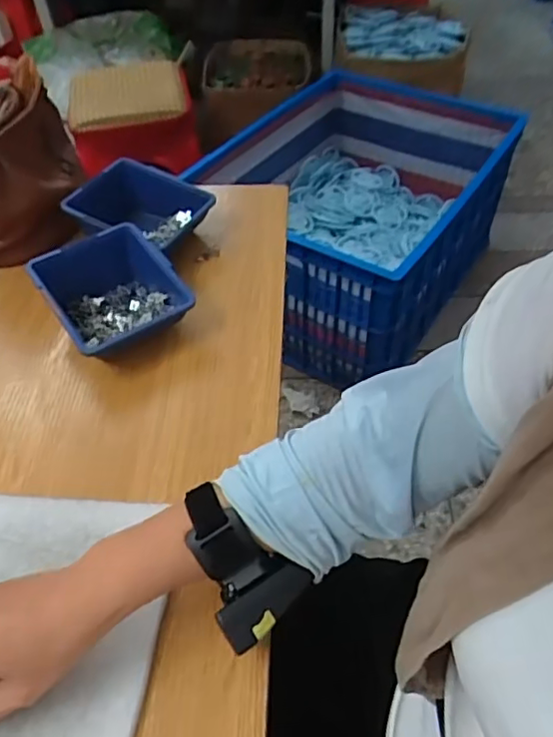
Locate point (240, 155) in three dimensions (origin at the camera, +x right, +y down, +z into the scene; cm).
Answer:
(-9.1, -53.3, 146.2)

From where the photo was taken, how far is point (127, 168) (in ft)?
2.28

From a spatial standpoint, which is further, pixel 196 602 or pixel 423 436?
pixel 196 602

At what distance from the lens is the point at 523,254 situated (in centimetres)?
170.8

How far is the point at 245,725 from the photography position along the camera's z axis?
1.236 feet

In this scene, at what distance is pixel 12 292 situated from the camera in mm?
668

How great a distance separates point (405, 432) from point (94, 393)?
1.112ft

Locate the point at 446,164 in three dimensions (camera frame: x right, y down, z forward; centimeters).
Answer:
(49.1, -59.1, 168.2)

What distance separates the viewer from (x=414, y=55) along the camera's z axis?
5.729ft

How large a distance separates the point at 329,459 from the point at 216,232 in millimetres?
414

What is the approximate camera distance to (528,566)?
0.805 feet

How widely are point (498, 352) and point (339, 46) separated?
6.177ft

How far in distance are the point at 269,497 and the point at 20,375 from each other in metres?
0.33

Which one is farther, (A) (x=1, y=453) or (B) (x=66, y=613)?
(A) (x=1, y=453)

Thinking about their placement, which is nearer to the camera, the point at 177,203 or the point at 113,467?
the point at 113,467

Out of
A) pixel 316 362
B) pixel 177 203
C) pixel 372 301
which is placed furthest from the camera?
pixel 316 362

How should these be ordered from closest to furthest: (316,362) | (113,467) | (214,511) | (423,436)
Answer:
(423,436) → (214,511) → (113,467) → (316,362)

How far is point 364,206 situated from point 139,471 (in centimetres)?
129.1

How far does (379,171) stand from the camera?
1.72 m

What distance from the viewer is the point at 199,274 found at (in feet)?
2.20

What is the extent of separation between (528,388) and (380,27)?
1.87 meters

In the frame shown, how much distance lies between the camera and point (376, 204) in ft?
5.37

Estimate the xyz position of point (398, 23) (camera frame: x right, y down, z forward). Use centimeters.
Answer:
(38.0, -107.4, 180.4)
